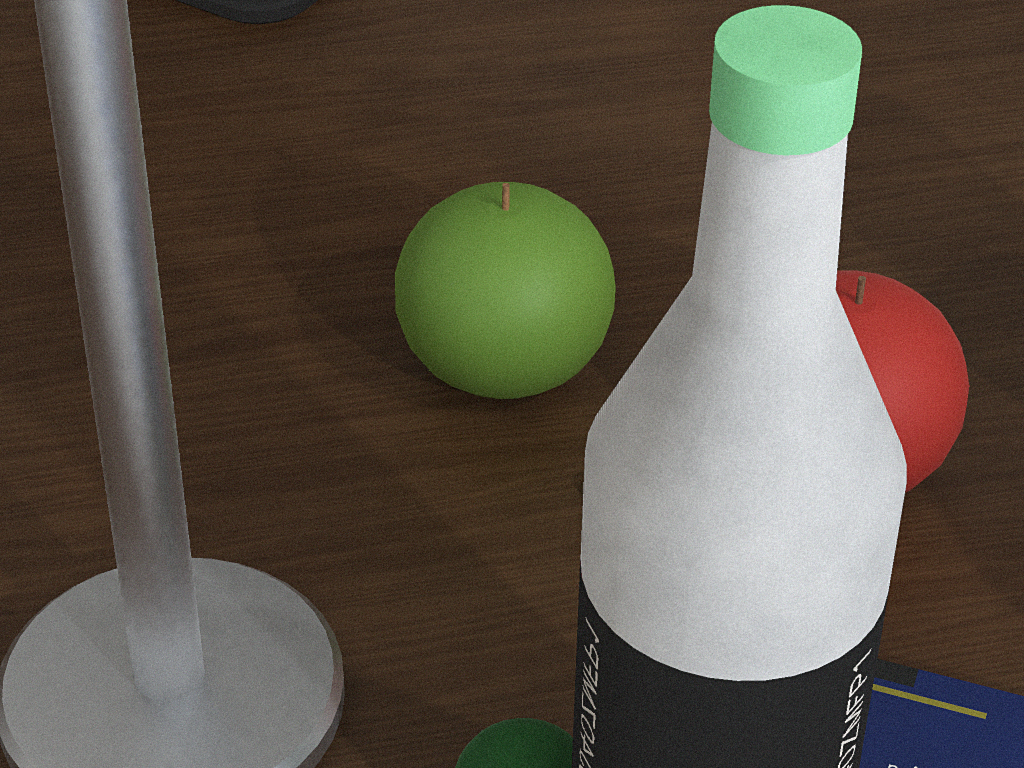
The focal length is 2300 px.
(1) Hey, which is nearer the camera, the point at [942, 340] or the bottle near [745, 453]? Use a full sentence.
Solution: Of the bottle near [745, 453] and the point at [942, 340], the one nearer the lens is the bottle near [745, 453].
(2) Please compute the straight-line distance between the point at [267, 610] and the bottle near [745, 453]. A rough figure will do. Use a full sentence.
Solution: From the point at [267, 610] to the bottle near [745, 453] it is 11 in.
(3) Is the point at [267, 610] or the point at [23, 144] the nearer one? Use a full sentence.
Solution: The nearer to the camera, of the point at [267, 610] and the point at [23, 144], is the point at [267, 610].
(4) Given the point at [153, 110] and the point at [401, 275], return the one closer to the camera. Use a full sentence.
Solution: Measured from the camera, the closer of the point at [153, 110] and the point at [401, 275] is the point at [401, 275].
